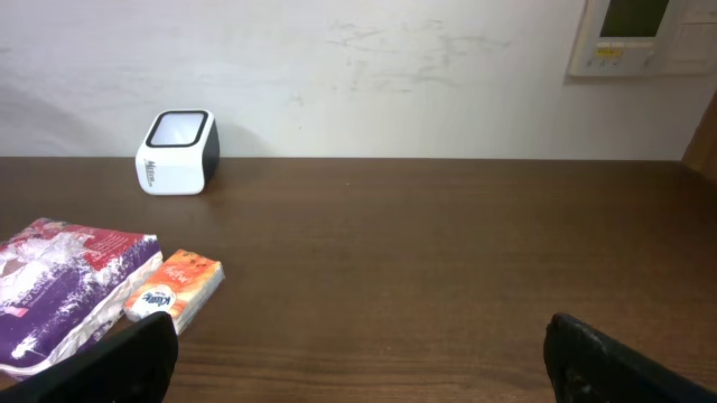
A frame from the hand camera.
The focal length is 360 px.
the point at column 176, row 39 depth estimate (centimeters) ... 54.2
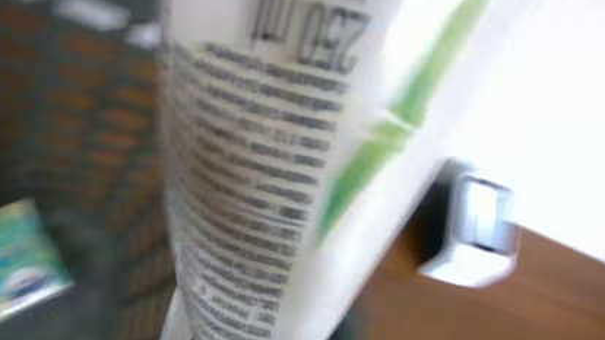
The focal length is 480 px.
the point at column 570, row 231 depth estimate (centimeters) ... 77.0
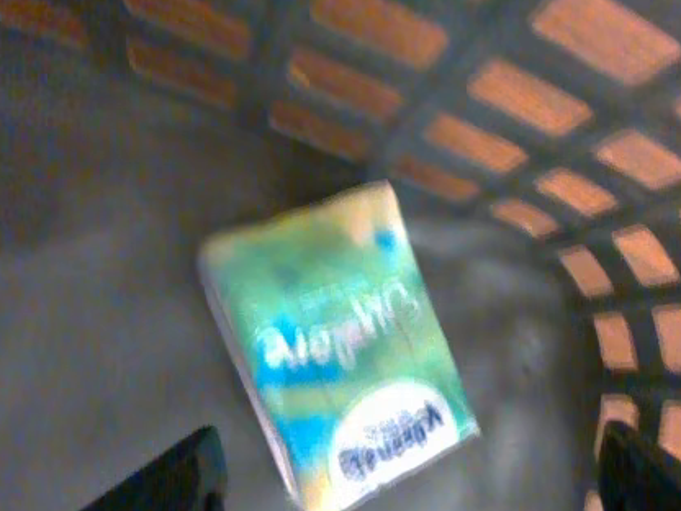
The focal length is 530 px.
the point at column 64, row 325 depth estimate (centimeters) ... 14.5
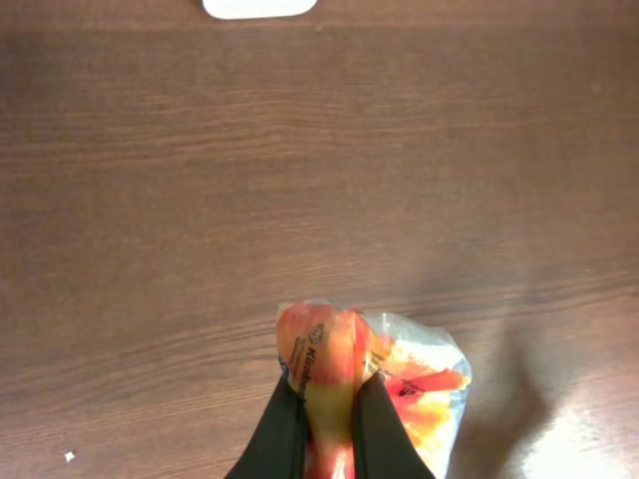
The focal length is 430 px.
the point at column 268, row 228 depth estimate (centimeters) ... 34.8
